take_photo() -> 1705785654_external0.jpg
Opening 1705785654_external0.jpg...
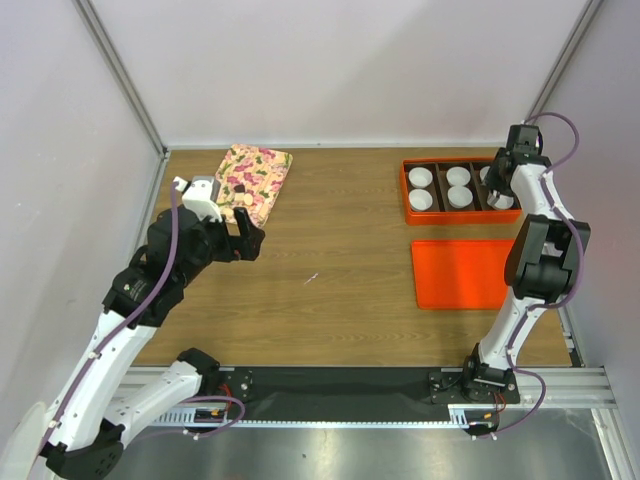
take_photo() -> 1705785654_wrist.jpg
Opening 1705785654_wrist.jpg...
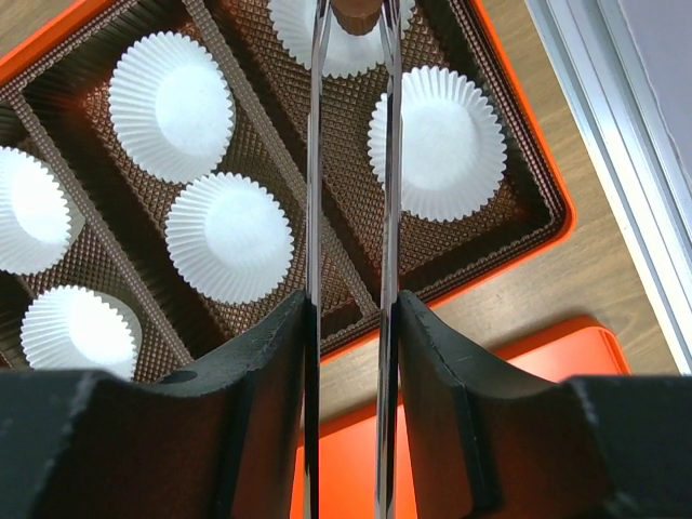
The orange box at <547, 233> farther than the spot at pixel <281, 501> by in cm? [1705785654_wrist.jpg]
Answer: 10.3 centimetres
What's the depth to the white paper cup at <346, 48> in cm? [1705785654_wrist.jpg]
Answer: 20.3 centimetres
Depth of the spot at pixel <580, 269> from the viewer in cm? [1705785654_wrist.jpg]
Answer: 25.6 centimetres
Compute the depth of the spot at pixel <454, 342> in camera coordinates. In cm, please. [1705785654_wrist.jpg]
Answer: 9.4 centimetres
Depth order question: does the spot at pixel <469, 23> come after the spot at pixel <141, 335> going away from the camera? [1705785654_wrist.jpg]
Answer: no
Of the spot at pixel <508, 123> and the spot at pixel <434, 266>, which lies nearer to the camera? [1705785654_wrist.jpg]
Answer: the spot at pixel <508, 123>
